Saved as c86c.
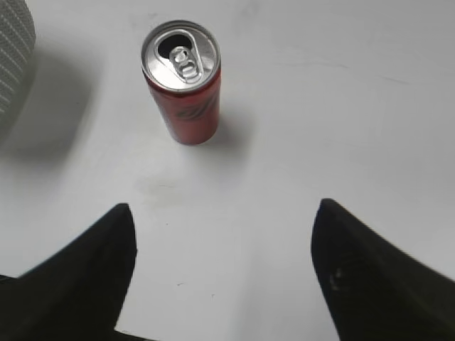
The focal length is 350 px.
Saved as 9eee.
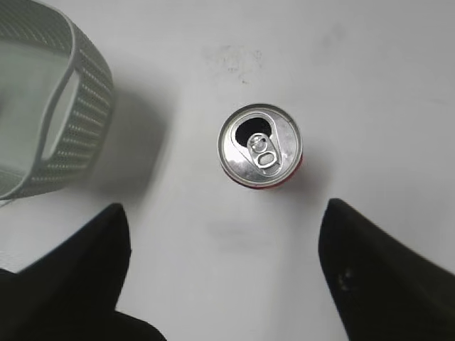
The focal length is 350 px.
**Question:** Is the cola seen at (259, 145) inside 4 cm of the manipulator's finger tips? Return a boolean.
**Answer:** false

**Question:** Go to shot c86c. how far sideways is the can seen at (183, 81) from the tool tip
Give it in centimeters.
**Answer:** 2.6 cm left

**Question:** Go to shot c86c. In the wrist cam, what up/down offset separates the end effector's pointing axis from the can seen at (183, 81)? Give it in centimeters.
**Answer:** 2.3 cm up

